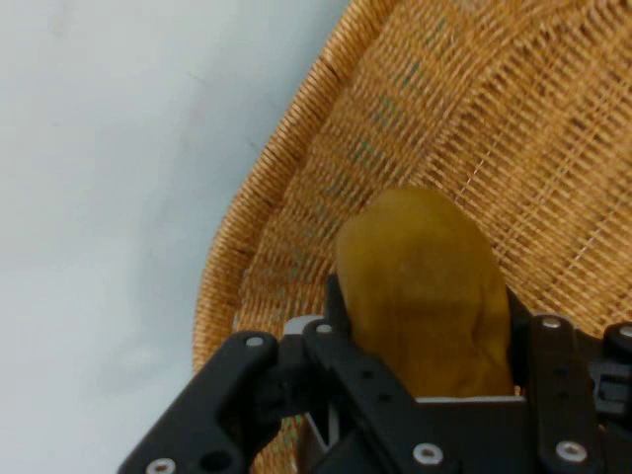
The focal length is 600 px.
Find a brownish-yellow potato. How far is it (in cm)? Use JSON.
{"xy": [425, 286], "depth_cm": 15.4}
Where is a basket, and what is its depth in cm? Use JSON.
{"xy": [296, 197], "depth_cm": 28.8}
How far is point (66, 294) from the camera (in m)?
0.40
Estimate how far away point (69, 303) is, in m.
0.40
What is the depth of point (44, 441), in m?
0.40
